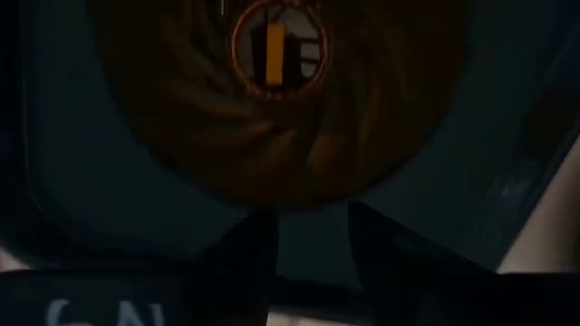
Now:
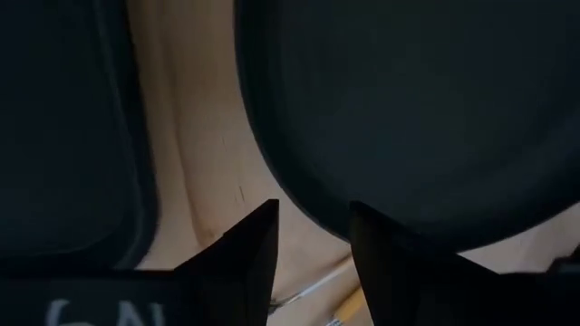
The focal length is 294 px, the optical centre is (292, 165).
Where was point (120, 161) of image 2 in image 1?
[478, 250]
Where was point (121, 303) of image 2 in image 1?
on the gripper
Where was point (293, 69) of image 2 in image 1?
out of view
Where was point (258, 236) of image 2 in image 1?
on the gripper
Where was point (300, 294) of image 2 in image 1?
out of view
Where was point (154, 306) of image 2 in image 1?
on the gripper
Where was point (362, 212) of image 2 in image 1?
on the gripper
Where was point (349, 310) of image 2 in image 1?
out of view
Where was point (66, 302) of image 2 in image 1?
on the gripper
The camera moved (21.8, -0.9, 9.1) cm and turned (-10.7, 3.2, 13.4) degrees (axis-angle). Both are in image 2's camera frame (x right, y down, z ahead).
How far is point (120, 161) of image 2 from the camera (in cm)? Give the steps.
Same point in image 1: (478, 250)
Lens distortion: small
With the camera's turn undone = (478, 250) rotated by (10.7, -3.2, -13.4) degrees = (460, 151)
Shift in x = 460 − 120 = 340 px
Pixels from centre = 460 − 292 = 168 px
Depth = (focal length × move right − pixels from centre × move ahead) / shift = (294 × 21.8 − 168 × 9.1) / 340 = (6409.2 − 1528.8) / 340 = 4880.4 / 340 = 14.4 cm
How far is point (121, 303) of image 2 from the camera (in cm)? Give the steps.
Same point in image 1: it moves with the camera, so can't triangulate
Depth ≈ 3.4 cm
